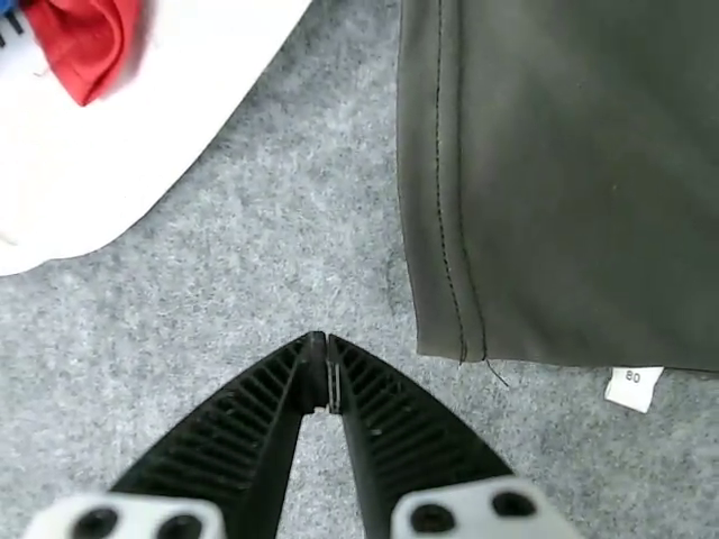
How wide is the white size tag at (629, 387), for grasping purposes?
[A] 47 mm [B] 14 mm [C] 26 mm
B

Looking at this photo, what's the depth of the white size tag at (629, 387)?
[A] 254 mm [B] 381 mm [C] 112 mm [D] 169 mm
D

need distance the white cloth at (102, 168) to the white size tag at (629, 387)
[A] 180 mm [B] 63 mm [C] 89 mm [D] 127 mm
A

